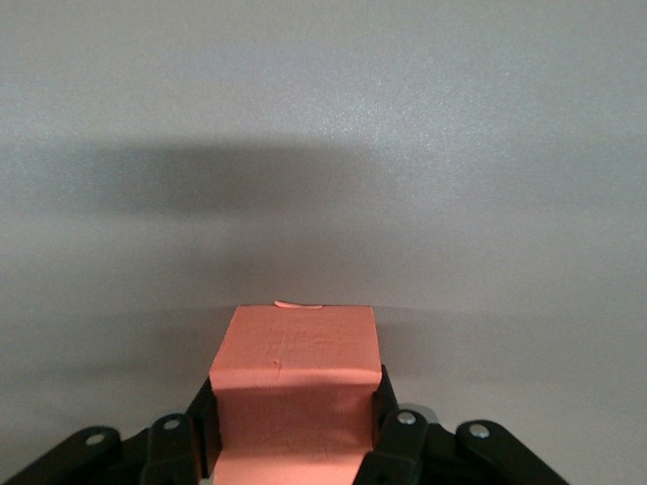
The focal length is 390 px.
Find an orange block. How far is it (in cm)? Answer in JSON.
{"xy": [295, 374], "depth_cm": 13.3}
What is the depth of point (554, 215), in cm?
17.3
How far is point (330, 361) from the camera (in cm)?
13.9
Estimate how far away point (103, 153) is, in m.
0.165
